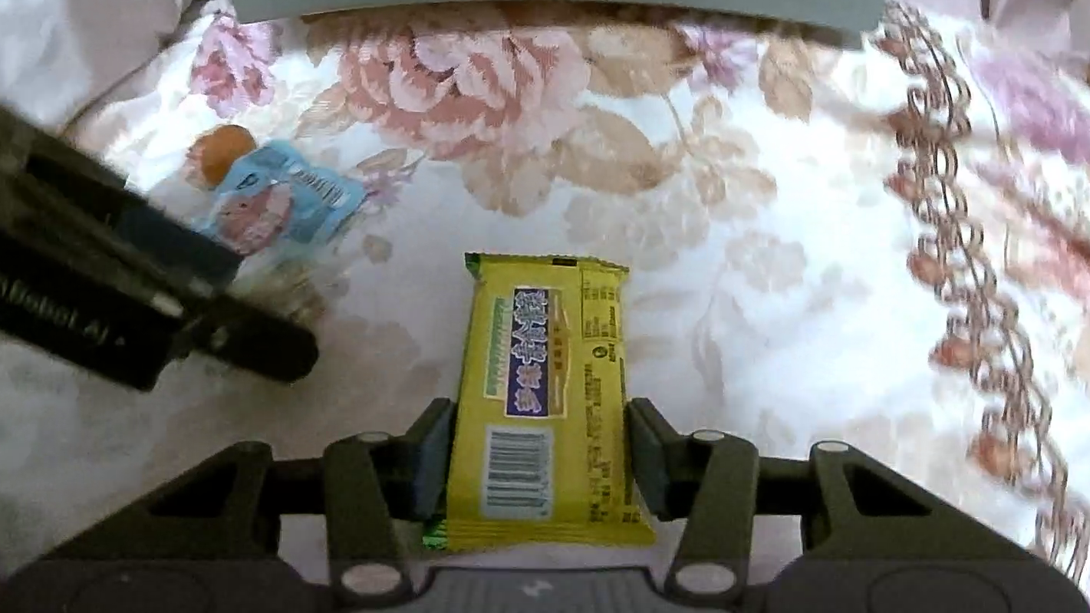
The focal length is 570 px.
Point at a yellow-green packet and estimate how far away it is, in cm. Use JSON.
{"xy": [541, 448], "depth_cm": 12.8}
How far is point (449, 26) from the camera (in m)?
0.285
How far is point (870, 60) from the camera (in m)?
0.233
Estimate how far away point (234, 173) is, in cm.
24.1
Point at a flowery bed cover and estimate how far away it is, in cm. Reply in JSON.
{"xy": [890, 240], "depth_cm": 21.8}
